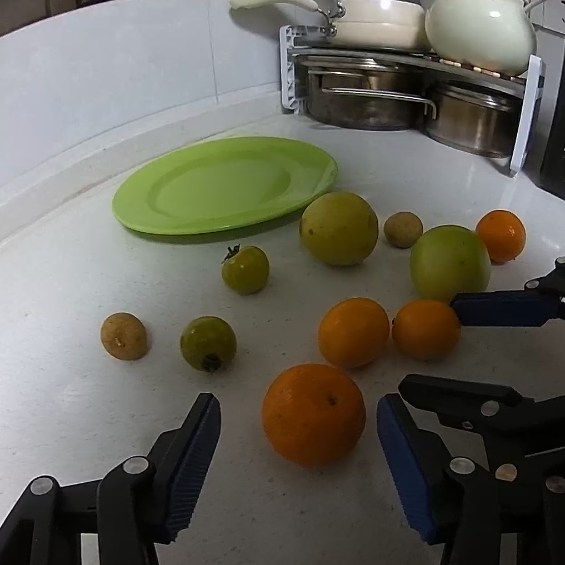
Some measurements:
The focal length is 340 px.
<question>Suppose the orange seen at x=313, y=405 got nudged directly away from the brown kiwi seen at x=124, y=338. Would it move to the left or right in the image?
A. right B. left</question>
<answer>A</answer>
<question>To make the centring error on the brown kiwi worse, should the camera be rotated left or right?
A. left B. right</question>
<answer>B</answer>
